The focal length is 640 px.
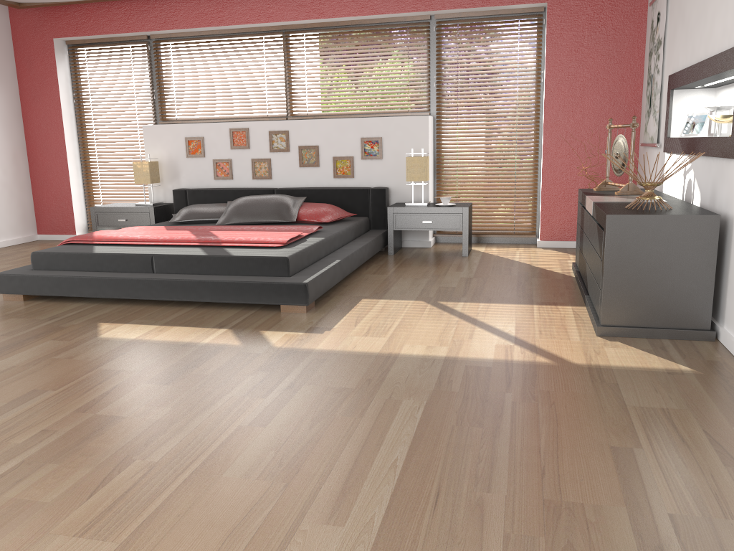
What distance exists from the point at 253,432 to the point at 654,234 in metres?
2.09

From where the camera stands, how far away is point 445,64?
5913mm

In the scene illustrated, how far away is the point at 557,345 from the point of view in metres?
3.05

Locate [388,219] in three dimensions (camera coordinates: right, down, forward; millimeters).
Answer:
(184, -491, 5541)

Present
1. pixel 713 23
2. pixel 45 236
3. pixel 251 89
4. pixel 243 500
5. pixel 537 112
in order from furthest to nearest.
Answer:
pixel 45 236 > pixel 251 89 > pixel 537 112 > pixel 713 23 > pixel 243 500

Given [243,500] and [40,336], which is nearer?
[243,500]

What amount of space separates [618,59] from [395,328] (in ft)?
11.4

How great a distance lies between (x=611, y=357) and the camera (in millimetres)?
2863

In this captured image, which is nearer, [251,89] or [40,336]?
[40,336]

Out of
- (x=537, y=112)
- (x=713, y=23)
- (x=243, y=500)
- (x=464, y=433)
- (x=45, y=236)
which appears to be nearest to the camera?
(x=243, y=500)

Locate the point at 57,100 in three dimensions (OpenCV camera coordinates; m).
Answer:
(-3.25, -1.83, 6.68)

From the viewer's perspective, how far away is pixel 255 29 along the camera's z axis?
20.3 ft

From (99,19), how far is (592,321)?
5.66 meters

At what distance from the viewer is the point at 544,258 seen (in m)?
5.27

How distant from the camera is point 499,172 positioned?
595 centimetres

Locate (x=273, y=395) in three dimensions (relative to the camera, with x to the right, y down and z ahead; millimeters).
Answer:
(-371, 476, 2521)

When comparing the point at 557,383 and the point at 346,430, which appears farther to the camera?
the point at 557,383

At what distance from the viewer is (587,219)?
13.1 ft

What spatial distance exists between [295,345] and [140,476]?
4.25 feet

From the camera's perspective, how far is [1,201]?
6.58m

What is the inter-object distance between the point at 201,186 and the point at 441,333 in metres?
3.90

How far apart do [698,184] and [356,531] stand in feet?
9.69

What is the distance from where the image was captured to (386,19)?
5.88 metres
